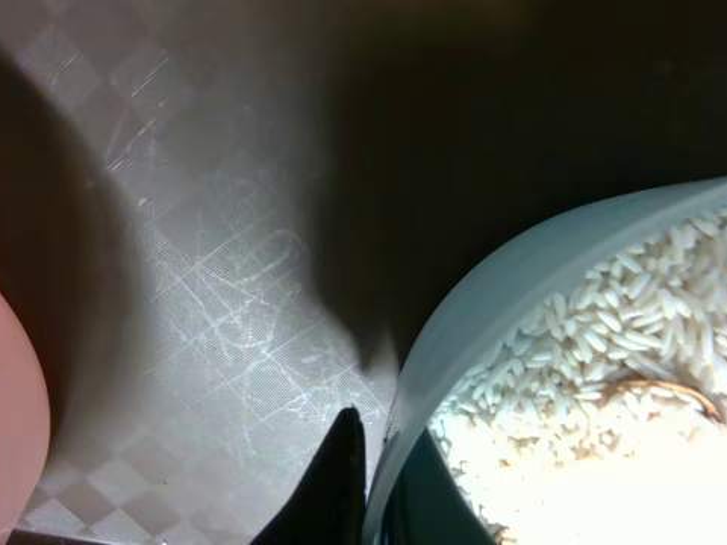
[request] What distance is pixel (571, 421) from the camera at?
[reply] That's 10.3 cm.
[request] Depth reading at pixel (438, 300)?
[reply] Approximately 10.3 cm.
[request] How far from the camera would you say pixel (141, 130) is?
[reply] Estimated at 9.5 cm.
[request] From pixel (571, 421), how far is pixel (17, 329)?
[reply] It comes to 12.1 cm.
[request] What's the camera depth reading for pixel (17, 329)?
[reply] Approximately 10.8 cm.
[request] Work out how far pixel (349, 241) is from the camera's viewpoint.
[reply] 10.0 cm.
[request] From the camera, how far is pixel (315, 271)?
[reply] I'd estimate 10.2 cm.
